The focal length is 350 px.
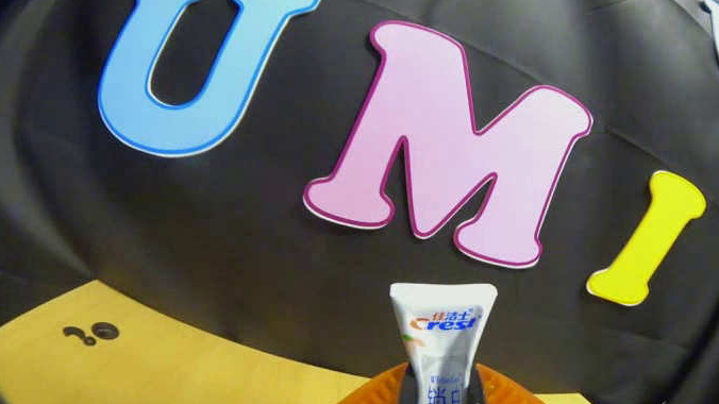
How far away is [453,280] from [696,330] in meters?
0.711

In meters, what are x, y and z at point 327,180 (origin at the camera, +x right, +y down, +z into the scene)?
(-0.043, -0.032, 0.445)

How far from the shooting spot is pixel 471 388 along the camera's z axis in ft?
0.336

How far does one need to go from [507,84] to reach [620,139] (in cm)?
23.2

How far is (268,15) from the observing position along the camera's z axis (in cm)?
39.2

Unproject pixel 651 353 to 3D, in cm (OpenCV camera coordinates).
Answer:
(66.2, 41.4, 50.4)

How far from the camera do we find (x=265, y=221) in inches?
18.29

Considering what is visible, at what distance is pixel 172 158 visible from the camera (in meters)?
0.432

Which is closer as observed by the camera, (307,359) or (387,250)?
(387,250)

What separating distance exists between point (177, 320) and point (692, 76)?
1.158 metres

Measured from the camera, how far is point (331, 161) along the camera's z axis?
441 mm

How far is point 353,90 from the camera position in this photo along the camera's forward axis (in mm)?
422

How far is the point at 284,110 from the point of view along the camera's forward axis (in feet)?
1.392

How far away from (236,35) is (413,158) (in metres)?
0.316

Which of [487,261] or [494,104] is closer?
[494,104]

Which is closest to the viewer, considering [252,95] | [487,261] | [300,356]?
[252,95]

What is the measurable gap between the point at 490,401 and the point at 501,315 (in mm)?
466

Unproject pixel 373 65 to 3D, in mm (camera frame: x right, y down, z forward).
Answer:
(10, -203, 416)

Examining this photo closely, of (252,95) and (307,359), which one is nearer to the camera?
(252,95)

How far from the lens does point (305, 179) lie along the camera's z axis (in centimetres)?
44.7

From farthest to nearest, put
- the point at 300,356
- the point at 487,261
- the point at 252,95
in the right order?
the point at 300,356
the point at 487,261
the point at 252,95

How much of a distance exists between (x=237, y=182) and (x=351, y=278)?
0.223 metres

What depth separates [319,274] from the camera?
488mm
